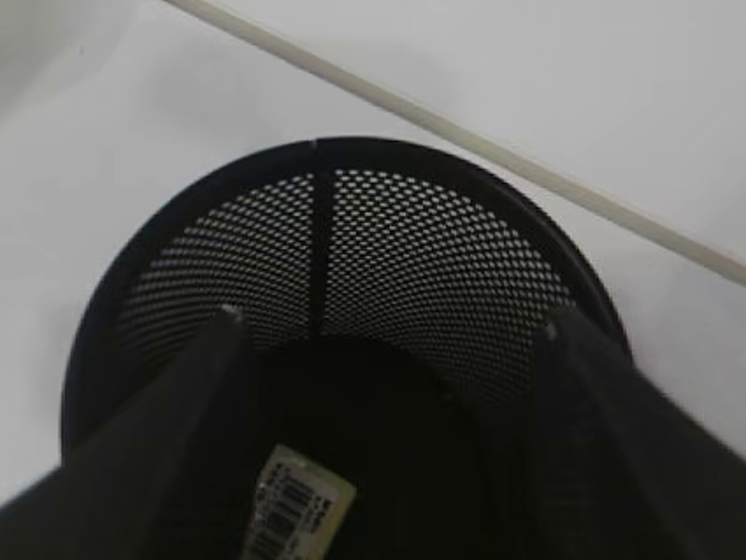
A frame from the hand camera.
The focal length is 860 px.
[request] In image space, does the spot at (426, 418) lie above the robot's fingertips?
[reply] No.
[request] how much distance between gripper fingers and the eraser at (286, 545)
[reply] 0.098 m.
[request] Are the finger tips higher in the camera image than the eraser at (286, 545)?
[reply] Yes.
